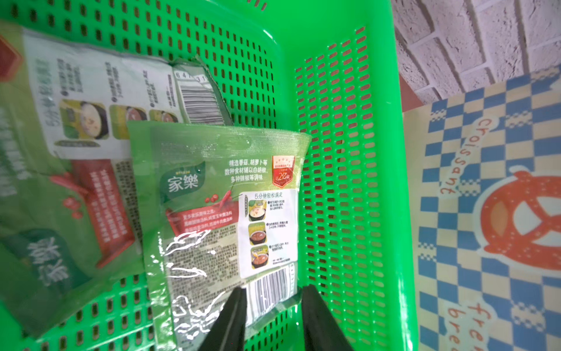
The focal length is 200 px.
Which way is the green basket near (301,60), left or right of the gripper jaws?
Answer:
Right, no doubt.
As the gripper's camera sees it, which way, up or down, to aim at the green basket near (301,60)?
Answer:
Head up to aim at the green basket near (301,60).
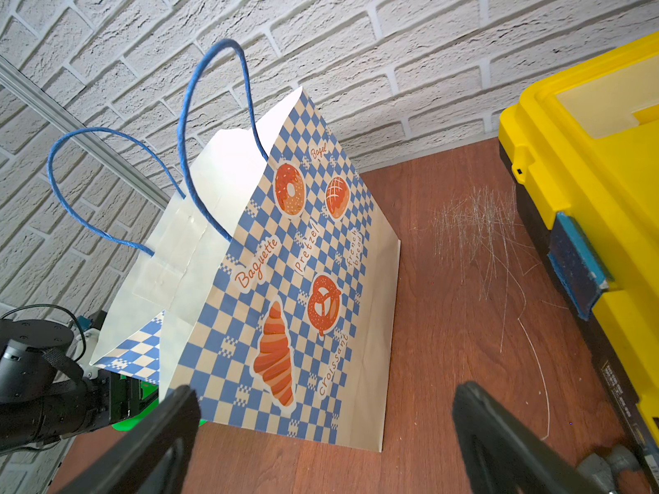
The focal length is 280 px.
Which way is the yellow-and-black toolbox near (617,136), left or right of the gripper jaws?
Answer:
Right, no doubt.
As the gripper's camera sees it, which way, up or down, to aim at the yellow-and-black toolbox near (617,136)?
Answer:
Head up to aim at the yellow-and-black toolbox near (617,136).
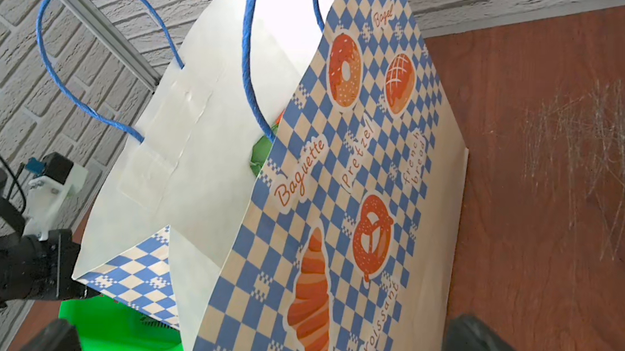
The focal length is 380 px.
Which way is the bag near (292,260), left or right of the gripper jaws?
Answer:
Right, no doubt.
